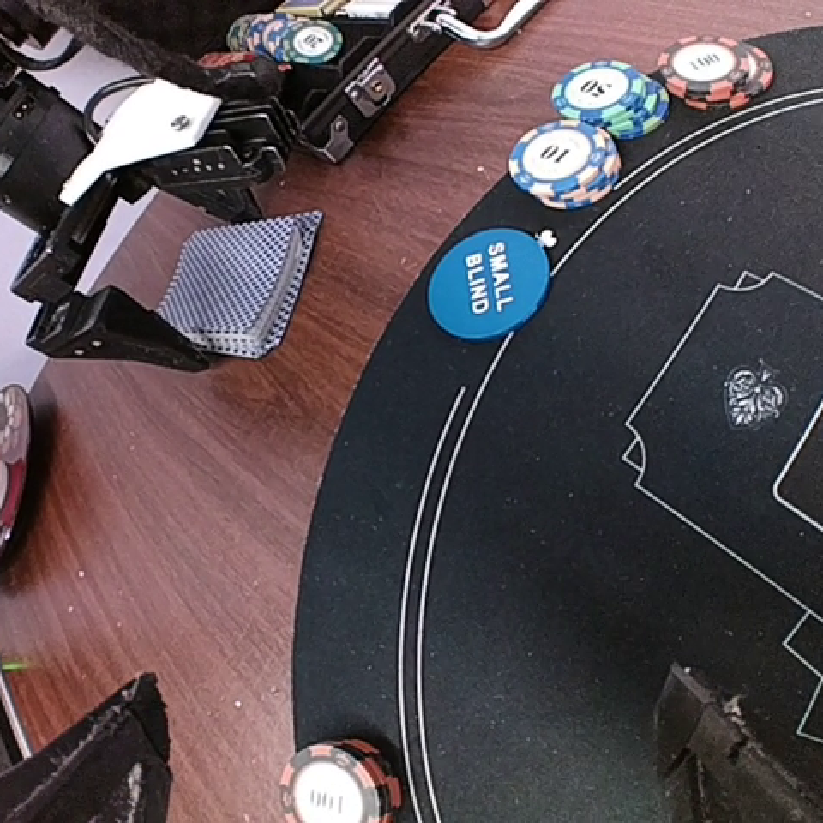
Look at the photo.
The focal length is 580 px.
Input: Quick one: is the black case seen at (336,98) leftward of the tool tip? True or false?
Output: true
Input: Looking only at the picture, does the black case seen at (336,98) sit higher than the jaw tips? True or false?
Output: True.
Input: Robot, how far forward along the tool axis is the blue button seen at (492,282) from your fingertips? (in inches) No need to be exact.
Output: Estimated 6 in.
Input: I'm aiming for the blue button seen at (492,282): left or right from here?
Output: From what I can see, right.
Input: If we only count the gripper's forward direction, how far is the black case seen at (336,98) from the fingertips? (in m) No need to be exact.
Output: The black case seen at (336,98) is 0.25 m ahead.
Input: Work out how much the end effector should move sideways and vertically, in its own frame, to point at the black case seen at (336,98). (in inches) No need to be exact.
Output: Aligning the claw with the black case seen at (336,98) in the end effector's frame takes 2 in left and 5 in up.
